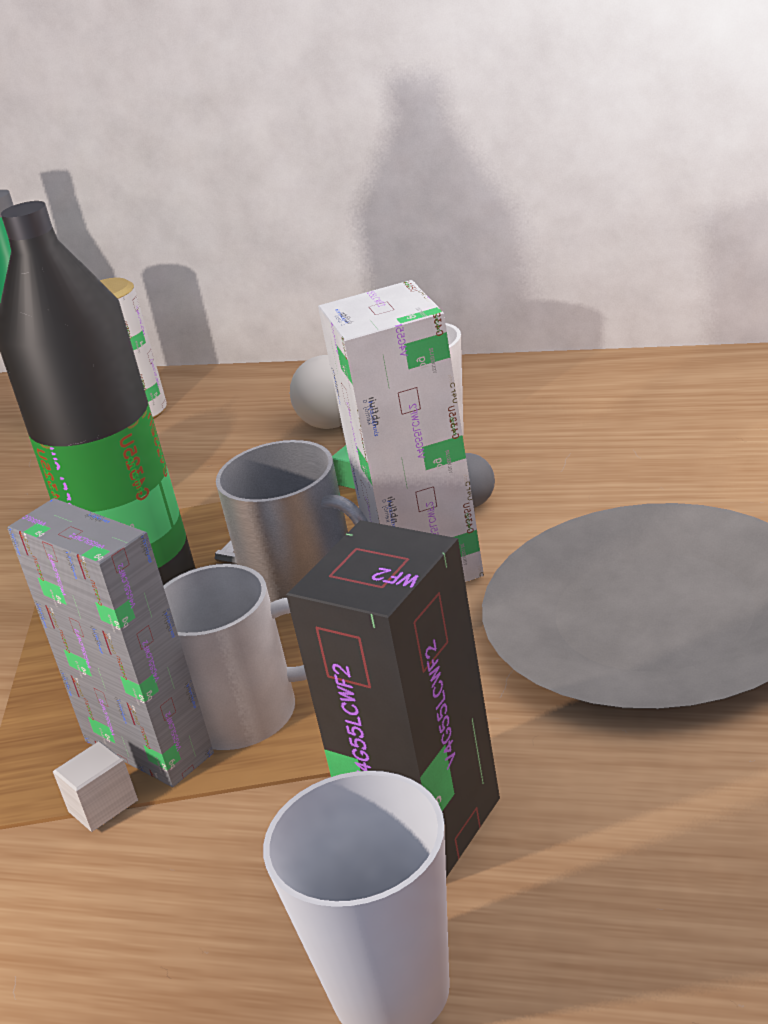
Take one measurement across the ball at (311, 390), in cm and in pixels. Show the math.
Actual size ≈ 6.0 cm
Edge pixels: (306, 361), (319, 427)
Size in pixels = √((319 − 306)² + (427 − 361)²) = 67 px
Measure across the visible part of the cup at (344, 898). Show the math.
Actual size ≈ 7.9 cm
Edge pixels: (282, 901), (446, 895)
Size in pixels = √((446 − 282)² + (901 − 895)²) = 164 px
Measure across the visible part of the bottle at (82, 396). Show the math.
Actual size ≈ 8.6 cm
Edge pixels: (21, 414), (141, 380)
Size in pixels = √((141 − 21)² + (414 − 380)²) = 125 px
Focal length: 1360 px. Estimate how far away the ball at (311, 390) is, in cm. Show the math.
Distance = focal length × actual size / size in pixels = 1360 × 6.0 / 67 = 121.8 cm
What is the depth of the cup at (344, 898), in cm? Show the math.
Distance = focal length × actual size / size in pixels = 1360 × 7.9 / 164 = 65.5 cm
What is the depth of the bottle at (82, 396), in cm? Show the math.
Distance = focal length × actual size / size in pixels = 1360 × 8.6 / 125 = 93.6 cm
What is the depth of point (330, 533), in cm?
98.6
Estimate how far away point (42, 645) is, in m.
1.017
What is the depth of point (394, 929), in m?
0.624
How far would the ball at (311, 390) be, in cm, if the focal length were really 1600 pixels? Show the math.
Distance = focal length × actual size / size in pixels = 1600 × 6.0 / 67 = 143.3 cm
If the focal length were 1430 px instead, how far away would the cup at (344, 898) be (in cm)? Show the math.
Distance = focal length × actual size / size in pixels = 1430 × 7.9 / 164 = 68.9 cm
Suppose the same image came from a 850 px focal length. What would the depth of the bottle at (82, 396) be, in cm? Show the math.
Distance = focal length × actual size / size in pixels = 850 × 8.6 / 125 = 58.5 cm
